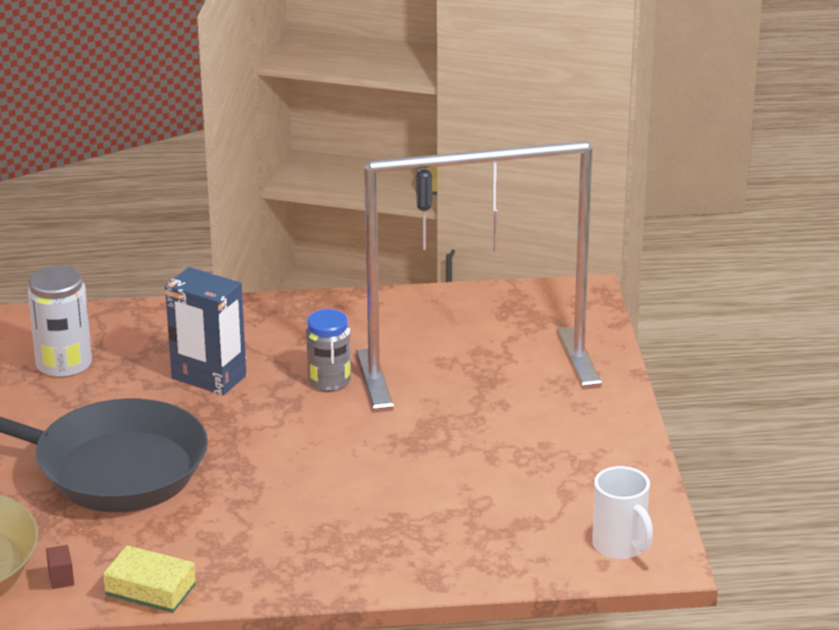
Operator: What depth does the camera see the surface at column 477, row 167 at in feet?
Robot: From the lens, the surface at column 477, row 167 is about 12.7 feet away.
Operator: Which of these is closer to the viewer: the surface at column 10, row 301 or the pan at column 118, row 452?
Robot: Of the pan at column 118, row 452 and the surface at column 10, row 301, the one nearer the lens is the pan at column 118, row 452.
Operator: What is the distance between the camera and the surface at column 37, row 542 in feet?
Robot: The surface at column 37, row 542 sits 9.9 feet from the camera.
